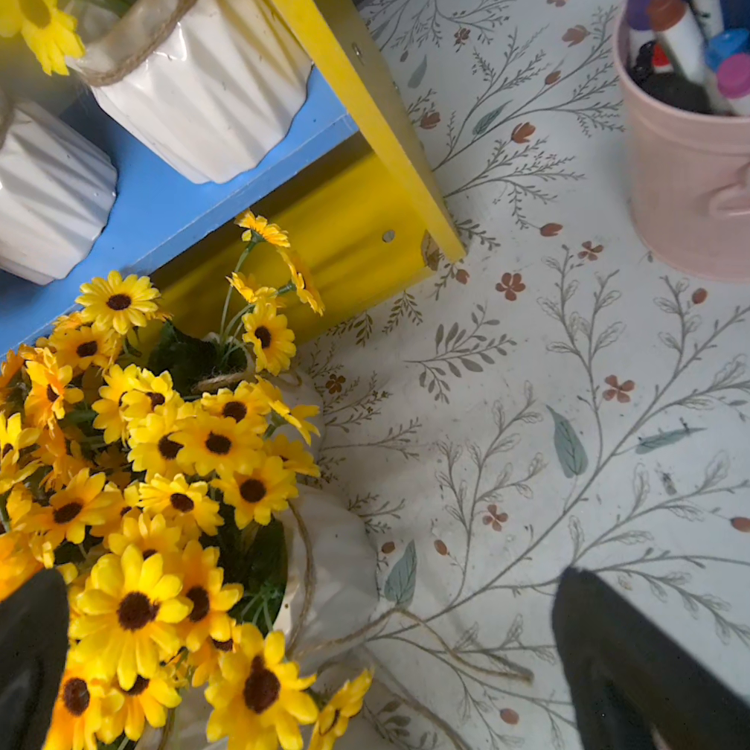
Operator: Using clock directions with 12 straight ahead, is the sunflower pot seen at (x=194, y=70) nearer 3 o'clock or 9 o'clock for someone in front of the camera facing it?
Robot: 3 o'clock
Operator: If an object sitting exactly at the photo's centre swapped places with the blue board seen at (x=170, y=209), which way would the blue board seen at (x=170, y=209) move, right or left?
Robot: right
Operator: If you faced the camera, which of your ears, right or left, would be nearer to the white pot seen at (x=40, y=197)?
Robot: right
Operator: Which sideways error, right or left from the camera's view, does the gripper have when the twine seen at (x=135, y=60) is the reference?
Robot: right
